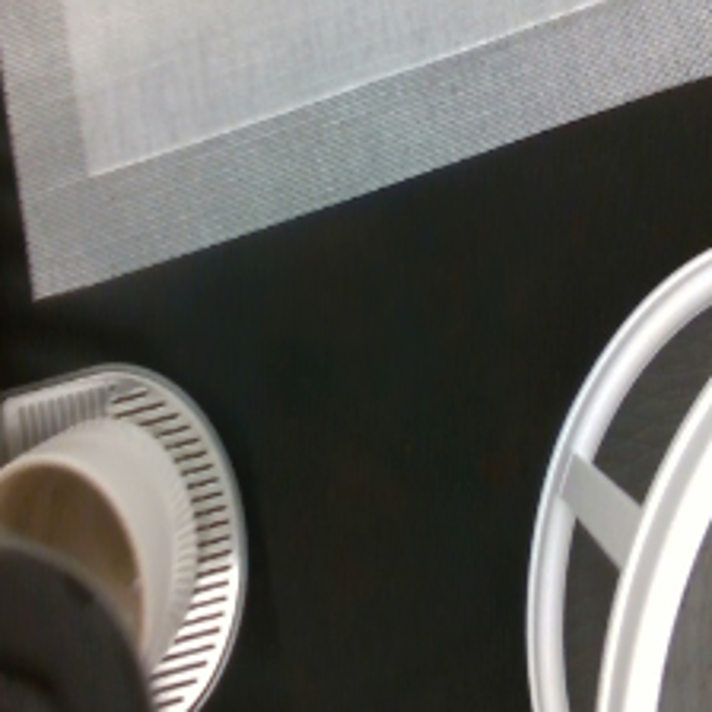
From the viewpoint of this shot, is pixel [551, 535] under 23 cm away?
Nope

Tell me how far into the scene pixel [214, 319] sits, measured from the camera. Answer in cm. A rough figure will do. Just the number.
47

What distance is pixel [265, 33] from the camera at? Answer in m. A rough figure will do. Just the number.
0.47

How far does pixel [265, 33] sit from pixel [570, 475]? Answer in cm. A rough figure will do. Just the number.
25

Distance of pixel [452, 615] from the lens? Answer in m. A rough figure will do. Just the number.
0.47

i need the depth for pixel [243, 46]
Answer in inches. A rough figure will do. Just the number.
18

